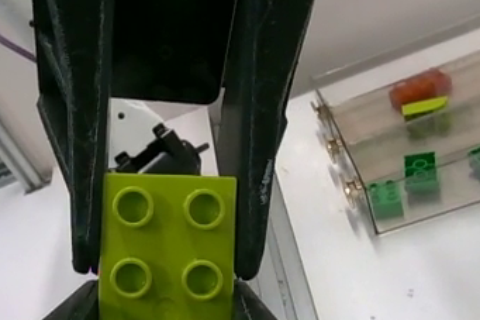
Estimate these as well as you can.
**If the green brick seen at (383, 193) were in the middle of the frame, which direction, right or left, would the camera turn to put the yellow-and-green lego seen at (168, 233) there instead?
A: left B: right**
A

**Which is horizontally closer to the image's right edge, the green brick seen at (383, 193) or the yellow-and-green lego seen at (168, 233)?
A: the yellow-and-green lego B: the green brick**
B

